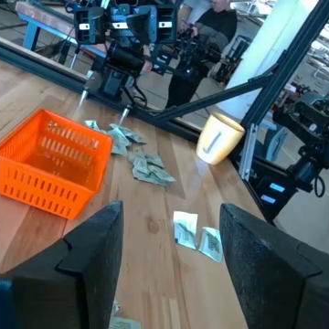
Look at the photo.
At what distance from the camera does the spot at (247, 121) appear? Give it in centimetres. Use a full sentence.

From the viewpoint of this photo, the spot at (247, 121) is 75.5 centimetres away.

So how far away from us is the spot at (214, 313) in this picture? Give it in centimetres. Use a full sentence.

From where the picture was taken, the spot at (214, 313) is about 32.1 centimetres away.

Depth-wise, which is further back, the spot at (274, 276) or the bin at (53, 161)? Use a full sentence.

Measured from the camera, the farther of the spot at (274, 276) and the bin at (53, 161) is the bin at (53, 161).

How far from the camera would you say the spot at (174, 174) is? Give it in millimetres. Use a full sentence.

The spot at (174, 174) appears at a camera distance of 569 millimetres.

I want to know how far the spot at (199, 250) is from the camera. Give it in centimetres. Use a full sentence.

Along the camera's viewing axis, the spot at (199, 250) is 40.3 centimetres out.

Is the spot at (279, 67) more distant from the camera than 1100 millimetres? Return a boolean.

False

